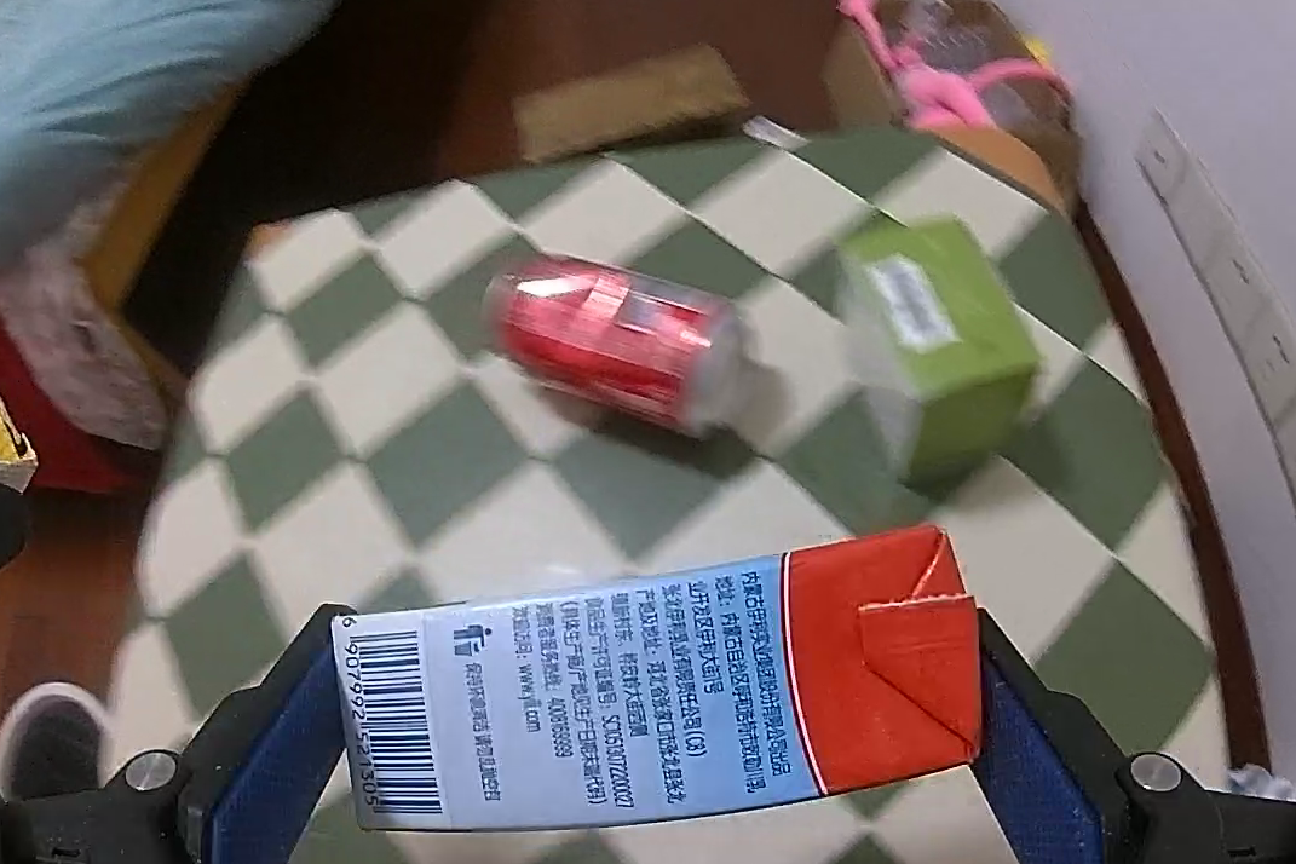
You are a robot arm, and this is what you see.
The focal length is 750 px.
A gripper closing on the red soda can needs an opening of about 5.9 centimetres.
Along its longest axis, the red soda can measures 12.4 centimetres.
